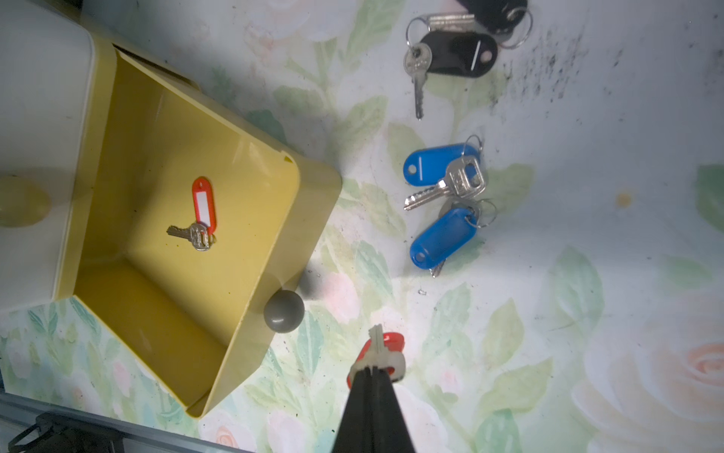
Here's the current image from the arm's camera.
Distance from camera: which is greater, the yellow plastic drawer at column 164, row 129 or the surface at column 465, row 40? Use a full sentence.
Of the yellow plastic drawer at column 164, row 129 and the surface at column 465, row 40, the one farther from the camera is the yellow plastic drawer at column 164, row 129.

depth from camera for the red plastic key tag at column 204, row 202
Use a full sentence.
As far as I can tell, the red plastic key tag at column 204, row 202 is 236 millimeters from the camera.

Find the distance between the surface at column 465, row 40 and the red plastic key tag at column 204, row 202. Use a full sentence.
The straight-line distance between the surface at column 465, row 40 and the red plastic key tag at column 204, row 202 is 240 millimeters.

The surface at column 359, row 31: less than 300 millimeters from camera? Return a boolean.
True

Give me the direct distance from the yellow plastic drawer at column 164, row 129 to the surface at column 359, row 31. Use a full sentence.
The distance of the yellow plastic drawer at column 164, row 129 from the surface at column 359, row 31 is about 199 millimeters.

